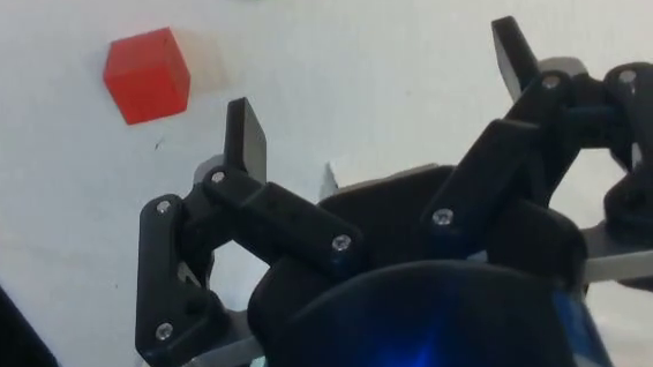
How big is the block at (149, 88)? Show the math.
True size ≈ 6.6 cm
Opposite edges: (136, 36), (157, 118)
Size in pixels = √((157 − 136)² + (118 − 36)²) = 85 px
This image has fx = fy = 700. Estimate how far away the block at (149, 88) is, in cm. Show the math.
Depth = focal length × true size / size in pixels = 700 × 6.6 / 85 = 54.4 cm
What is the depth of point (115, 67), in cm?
52.9
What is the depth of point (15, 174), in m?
0.655
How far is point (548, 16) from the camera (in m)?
0.556
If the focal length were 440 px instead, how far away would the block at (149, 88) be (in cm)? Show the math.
Depth = focal length × true size / size in pixels = 440 × 6.6 / 85 = 34.2 cm
